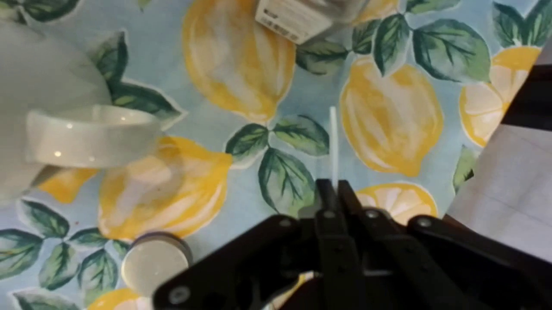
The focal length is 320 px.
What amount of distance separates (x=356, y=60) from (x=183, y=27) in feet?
0.342

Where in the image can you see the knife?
(334, 142)

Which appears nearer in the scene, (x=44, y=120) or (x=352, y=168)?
(x=44, y=120)

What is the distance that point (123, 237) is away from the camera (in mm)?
201

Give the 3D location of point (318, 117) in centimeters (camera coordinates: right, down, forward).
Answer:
(2.6, -2.4, 20.0)

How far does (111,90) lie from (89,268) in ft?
0.378

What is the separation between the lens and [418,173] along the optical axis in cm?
21.9

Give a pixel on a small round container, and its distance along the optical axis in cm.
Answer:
[155, 263], 19.8 cm

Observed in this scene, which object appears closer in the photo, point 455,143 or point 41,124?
point 41,124

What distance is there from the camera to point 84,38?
0.568 ft

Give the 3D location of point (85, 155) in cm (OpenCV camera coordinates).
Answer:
(-6.9, 0.0, 11.4)

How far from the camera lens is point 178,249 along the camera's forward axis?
0.652 feet

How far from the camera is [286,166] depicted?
205 millimetres

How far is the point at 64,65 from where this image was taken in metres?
0.147

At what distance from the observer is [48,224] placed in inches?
7.60

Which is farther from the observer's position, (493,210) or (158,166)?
(493,210)

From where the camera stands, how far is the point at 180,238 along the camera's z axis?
0.681ft

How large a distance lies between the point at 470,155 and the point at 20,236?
29.8 centimetres
